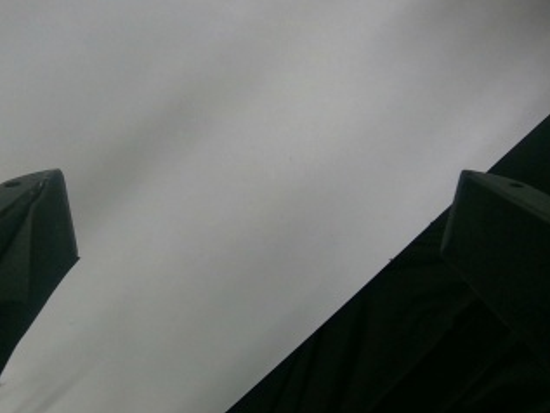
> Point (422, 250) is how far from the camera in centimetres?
roughly 31.5 centimeters
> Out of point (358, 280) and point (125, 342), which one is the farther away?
point (358, 280)
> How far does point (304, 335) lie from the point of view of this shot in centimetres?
roughly 24.7 centimeters
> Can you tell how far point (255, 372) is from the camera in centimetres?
roughly 24.0 centimeters
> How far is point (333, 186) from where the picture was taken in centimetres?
roughly 23.0 centimeters
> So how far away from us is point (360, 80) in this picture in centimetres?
roughly 22.1 centimeters
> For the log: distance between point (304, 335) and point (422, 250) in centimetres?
roughly 13.0 centimeters
